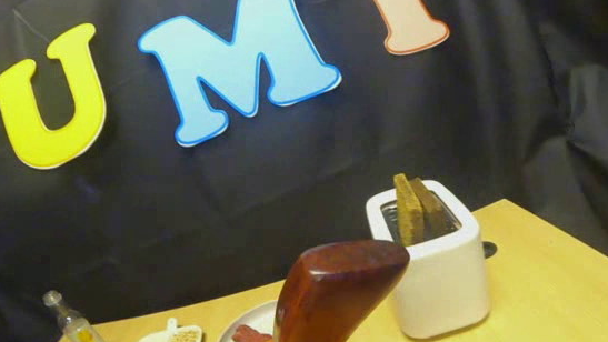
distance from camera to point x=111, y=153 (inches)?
26.1

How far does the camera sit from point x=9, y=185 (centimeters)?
62.3

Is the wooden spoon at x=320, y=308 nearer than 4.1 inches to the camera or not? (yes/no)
yes

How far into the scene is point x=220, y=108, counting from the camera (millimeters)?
676

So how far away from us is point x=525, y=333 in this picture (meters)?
0.324

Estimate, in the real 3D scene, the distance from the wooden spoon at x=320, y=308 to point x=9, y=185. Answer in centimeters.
88.3

